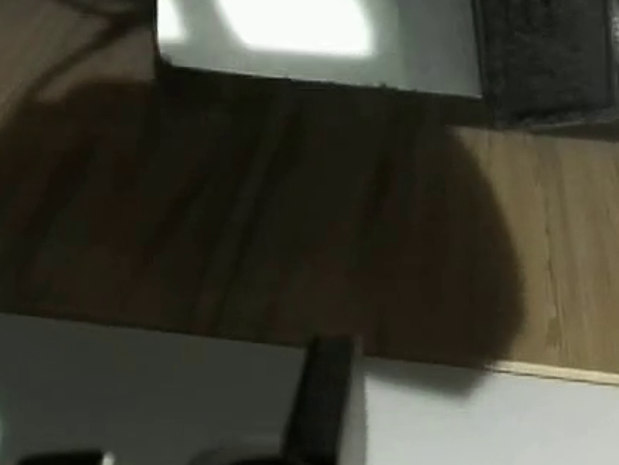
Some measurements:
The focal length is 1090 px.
### Give me the range from the camera to pixel 349,430. Answer in a sentence.
I'd say 13.6 centimetres.

### Tell me how far into the scene pixel 333,37 sits, measured from the camera. Tell me briefly.
About 41.1 centimetres from the camera.

### the depth at pixel 9,268? Tell me briefly.
Maybe 60.8 centimetres.

### What depth does the camera see pixel 496,413 at? Tell me briefly.
52.3 centimetres or so.

### How far is pixel 31,381 from where the picture was taken? Tell me briefly.
About 52.7 centimetres from the camera.

### So how far is pixel 333,37 from pixel 31,381? Tell me briefly.
Approximately 22.8 centimetres.

### I'm wondering how far pixel 511,351 is from pixel 318,369. Tell me briefly.
roughly 44.3 centimetres

### Of pixel 318,369 and pixel 511,351, which has the smaller depth? Answer in a sentence.
Pixel 318,369 is closer.

